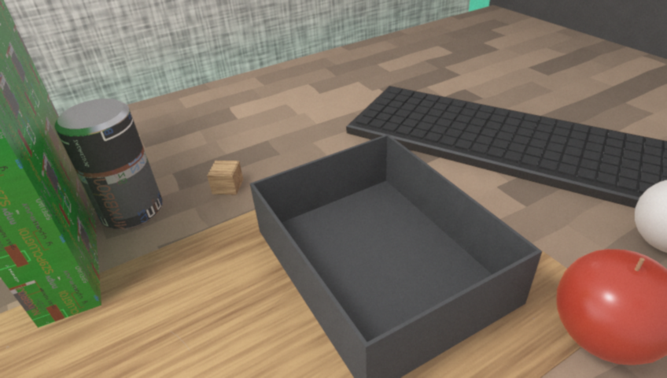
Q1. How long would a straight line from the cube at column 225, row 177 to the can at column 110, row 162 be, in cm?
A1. 11.7 centimeters

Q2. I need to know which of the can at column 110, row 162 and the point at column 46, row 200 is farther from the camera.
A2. the can at column 110, row 162

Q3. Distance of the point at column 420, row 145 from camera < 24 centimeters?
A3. no

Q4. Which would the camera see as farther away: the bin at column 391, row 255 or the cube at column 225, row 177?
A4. the cube

